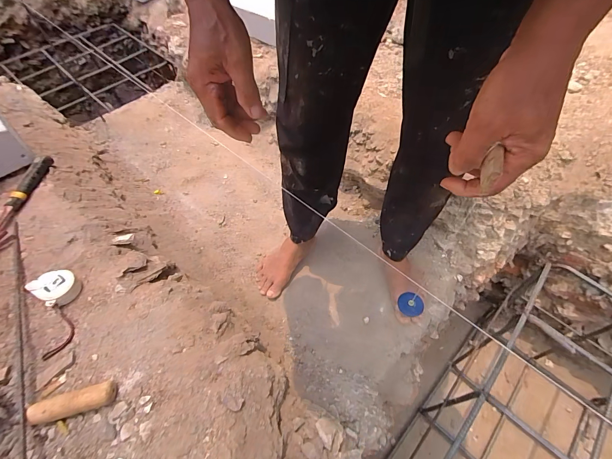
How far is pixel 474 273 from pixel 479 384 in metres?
0.497

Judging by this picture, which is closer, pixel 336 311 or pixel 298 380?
pixel 298 380

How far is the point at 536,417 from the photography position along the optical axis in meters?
1.012

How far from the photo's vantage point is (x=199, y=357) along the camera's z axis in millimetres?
514

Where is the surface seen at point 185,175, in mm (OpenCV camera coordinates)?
(-393, -177, 1020)

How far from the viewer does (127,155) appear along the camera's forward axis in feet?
3.560

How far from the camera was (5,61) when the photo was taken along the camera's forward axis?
4.882 ft

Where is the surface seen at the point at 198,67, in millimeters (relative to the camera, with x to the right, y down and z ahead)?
(-108, -164, 316)

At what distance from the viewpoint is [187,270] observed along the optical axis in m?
0.789

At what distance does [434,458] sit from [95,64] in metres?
2.514

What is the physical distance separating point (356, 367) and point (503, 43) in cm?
60.9

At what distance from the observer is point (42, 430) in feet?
1.441

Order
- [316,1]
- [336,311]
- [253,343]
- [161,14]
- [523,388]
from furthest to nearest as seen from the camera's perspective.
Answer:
1. [161,14]
2. [523,388]
3. [336,311]
4. [253,343]
5. [316,1]

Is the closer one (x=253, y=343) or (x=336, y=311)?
(x=253, y=343)

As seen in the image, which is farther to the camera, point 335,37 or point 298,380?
point 298,380

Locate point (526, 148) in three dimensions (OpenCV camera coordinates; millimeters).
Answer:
(178, -66, 253)

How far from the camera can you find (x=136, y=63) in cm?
185.2

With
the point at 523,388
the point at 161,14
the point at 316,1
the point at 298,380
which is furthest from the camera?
the point at 161,14

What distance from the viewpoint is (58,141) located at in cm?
87.6

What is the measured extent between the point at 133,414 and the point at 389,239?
0.575 meters

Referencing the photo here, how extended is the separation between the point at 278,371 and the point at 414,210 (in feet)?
1.297

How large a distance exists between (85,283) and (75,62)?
5.898 ft

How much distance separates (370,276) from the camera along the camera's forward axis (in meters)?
0.804
